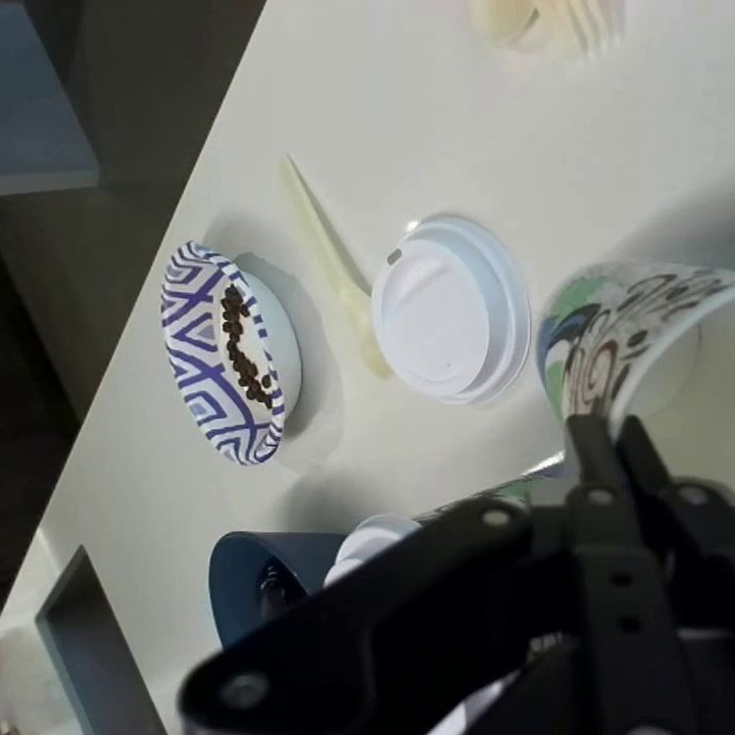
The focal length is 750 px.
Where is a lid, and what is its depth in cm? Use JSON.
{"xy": [452, 312], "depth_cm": 34.8}
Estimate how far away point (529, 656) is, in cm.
12.4
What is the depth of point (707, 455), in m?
0.234
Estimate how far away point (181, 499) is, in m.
0.717
